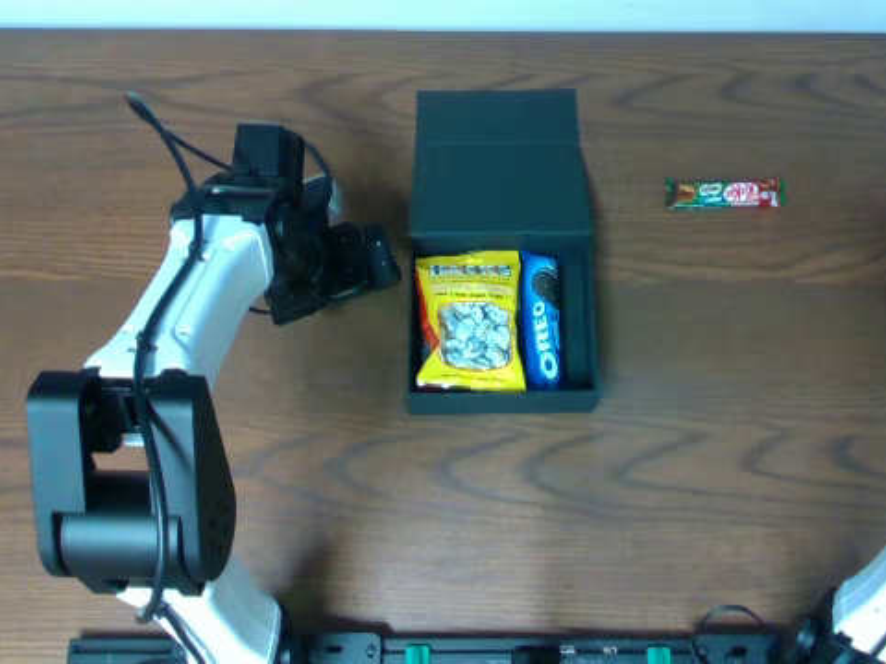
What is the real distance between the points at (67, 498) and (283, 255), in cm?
26.3
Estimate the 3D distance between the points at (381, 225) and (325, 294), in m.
0.086
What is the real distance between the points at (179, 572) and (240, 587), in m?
0.153
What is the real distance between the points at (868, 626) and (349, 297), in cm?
52.9
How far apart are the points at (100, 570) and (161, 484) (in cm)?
6.7
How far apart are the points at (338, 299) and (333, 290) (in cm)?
1.4
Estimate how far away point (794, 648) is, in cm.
70.8
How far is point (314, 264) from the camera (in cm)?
75.3
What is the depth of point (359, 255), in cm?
79.0
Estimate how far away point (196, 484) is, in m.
0.457
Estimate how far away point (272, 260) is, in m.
0.634
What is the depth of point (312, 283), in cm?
76.6
